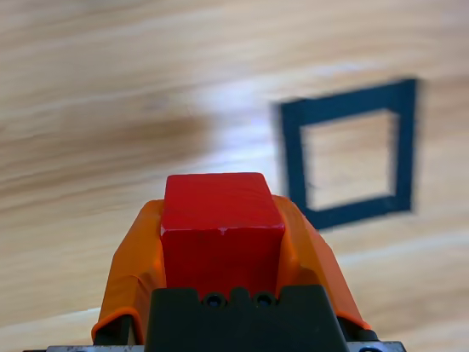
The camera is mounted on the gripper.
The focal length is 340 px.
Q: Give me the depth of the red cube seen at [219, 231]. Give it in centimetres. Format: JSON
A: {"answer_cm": 10.7}
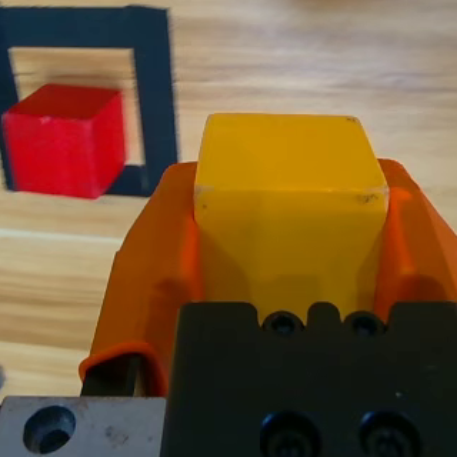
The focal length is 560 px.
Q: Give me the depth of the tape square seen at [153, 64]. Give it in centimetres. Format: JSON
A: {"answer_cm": 26.6}
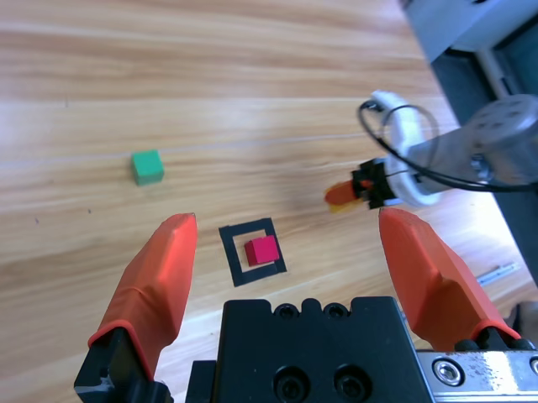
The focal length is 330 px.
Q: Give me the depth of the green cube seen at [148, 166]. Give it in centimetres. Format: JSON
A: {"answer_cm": 50.9}
